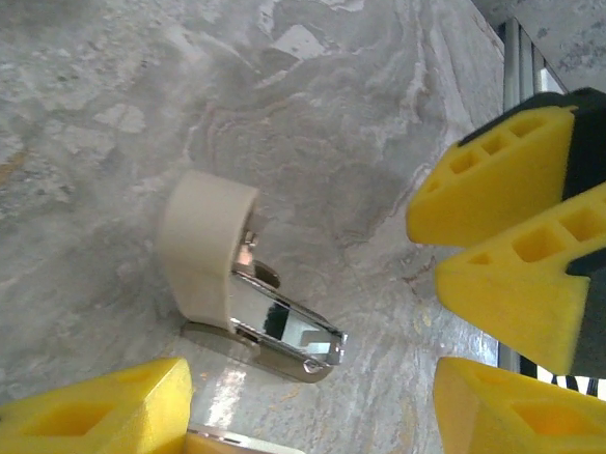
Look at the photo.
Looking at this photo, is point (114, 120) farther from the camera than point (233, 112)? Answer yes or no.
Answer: No.
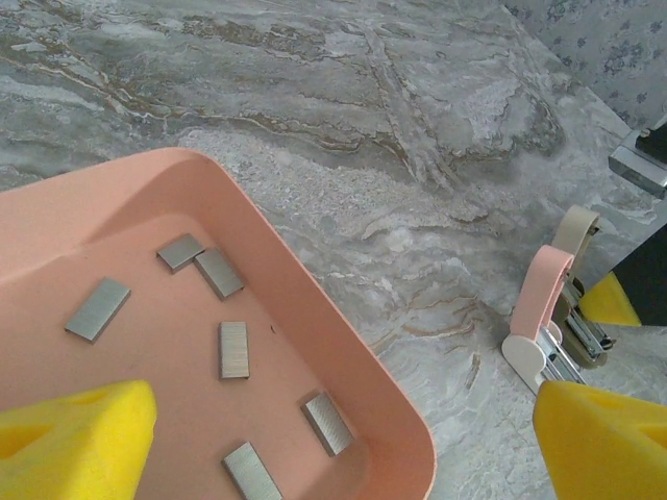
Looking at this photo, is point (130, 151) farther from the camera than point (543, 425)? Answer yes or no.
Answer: Yes.
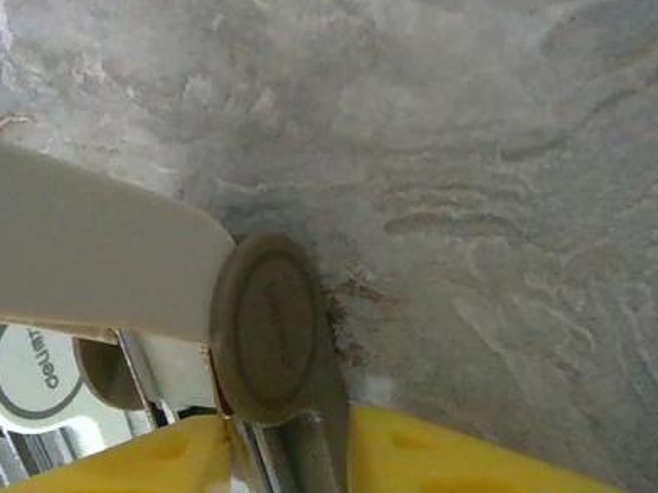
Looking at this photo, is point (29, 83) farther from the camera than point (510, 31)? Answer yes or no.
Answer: Yes.
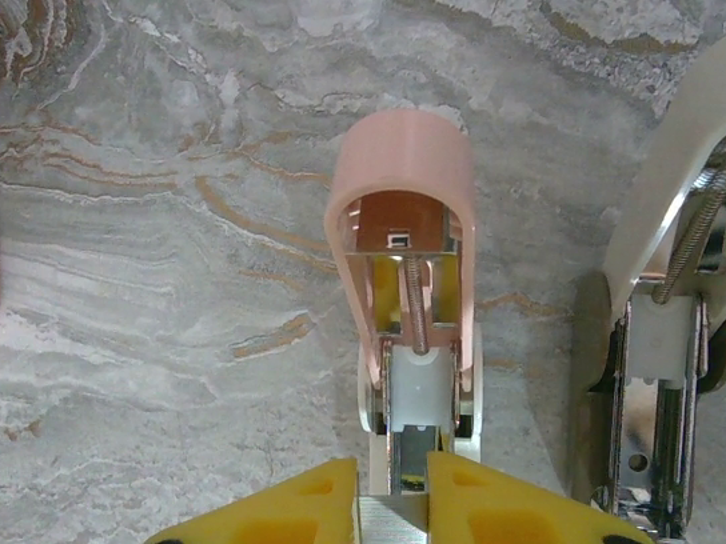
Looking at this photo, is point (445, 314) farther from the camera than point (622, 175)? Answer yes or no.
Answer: No.
